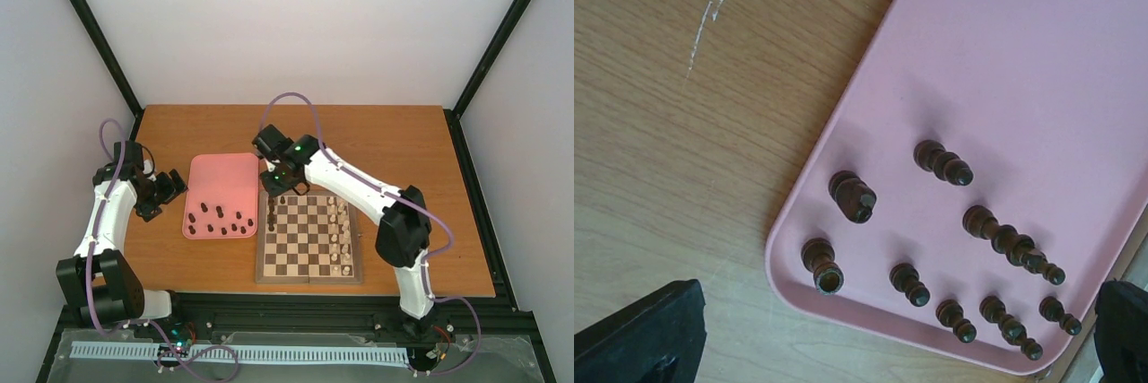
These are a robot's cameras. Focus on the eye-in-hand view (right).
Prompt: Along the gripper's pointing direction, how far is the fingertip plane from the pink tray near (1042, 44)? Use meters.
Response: Close to 0.175 m.

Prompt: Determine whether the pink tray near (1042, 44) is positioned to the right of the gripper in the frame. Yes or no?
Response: Yes

